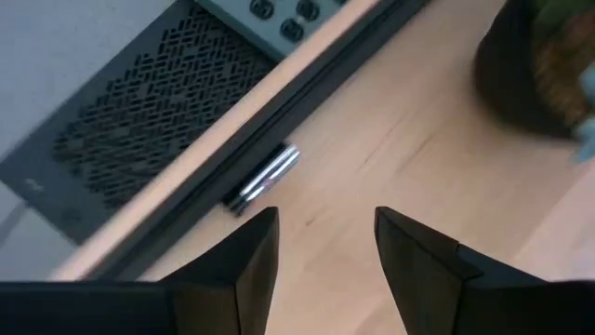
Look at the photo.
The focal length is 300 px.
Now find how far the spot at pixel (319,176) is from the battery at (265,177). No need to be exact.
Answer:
Approximately 3 centimeters
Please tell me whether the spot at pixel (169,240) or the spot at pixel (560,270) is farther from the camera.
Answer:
The spot at pixel (560,270)
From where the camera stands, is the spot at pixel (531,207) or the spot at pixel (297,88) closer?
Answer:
The spot at pixel (297,88)
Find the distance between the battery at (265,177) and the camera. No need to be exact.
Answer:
Approximately 17 centimeters
